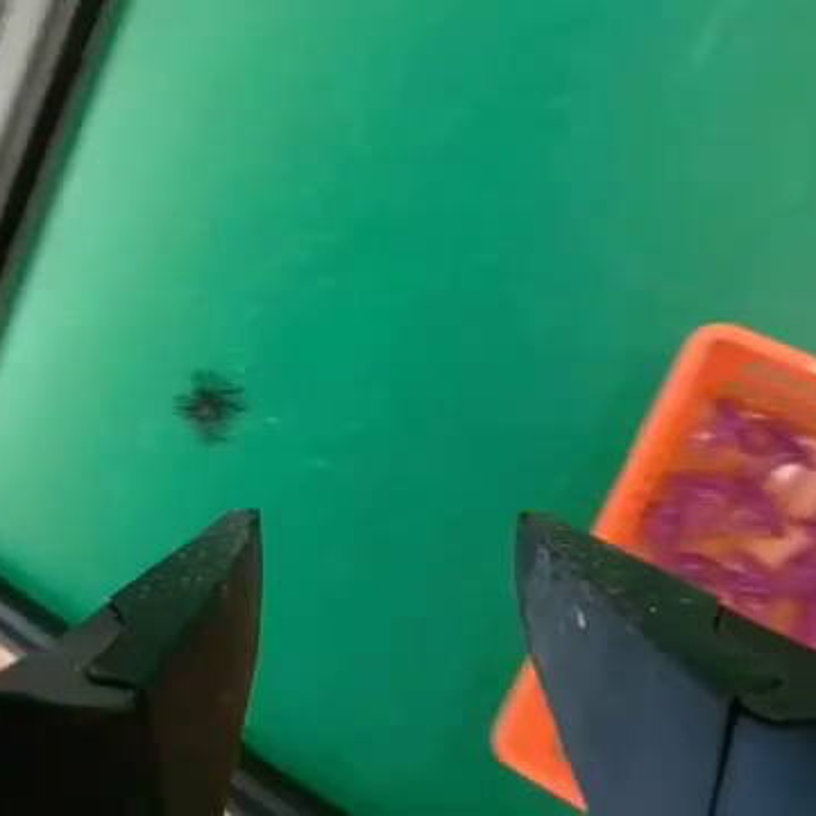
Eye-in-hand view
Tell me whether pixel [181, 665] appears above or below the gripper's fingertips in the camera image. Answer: Pixel [181, 665] appears below the gripper's fingertips in the camera image.
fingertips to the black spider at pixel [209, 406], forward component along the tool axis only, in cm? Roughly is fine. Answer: Roughly 22 cm.
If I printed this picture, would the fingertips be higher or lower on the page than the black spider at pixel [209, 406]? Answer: In the picture, the fingertips appear lower than the black spider at pixel [209, 406].
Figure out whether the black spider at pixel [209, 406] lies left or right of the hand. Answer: Looks like left.
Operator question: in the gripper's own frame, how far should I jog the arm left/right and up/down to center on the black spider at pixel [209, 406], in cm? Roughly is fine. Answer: Shift 6 cm to the left and 6 cm down.
